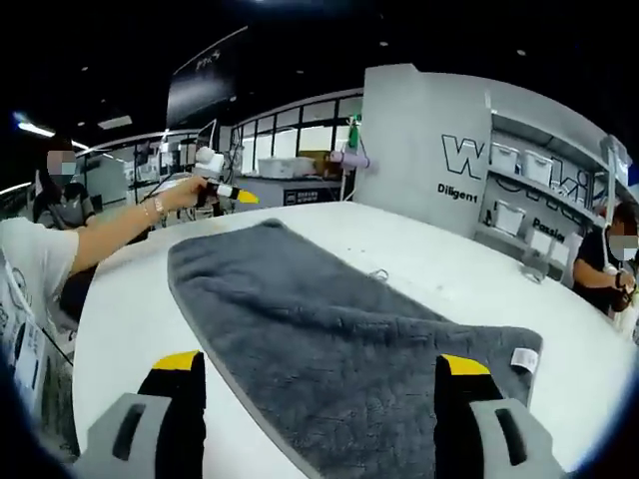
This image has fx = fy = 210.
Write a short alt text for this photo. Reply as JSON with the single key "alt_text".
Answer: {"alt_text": "Two yellow-tipped grippers in front of a grey cloth on a white table, with people and shelves around a workroom."}
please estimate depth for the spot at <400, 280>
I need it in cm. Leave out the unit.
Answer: 38.9
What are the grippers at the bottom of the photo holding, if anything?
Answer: Nothing; they look empty.
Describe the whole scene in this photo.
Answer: A grey cloth lies spread over a white table, with two yellow-tipped grippers at the bottom of the view. An arm reaches in from the left with a yellow-tipped device in hand, and other people are at the left and right edges. Behind the table are a pale wall with lettering, shelves with white containers, and a dark ceiling.
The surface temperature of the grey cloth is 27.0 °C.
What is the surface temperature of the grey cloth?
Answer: 27.0 °C
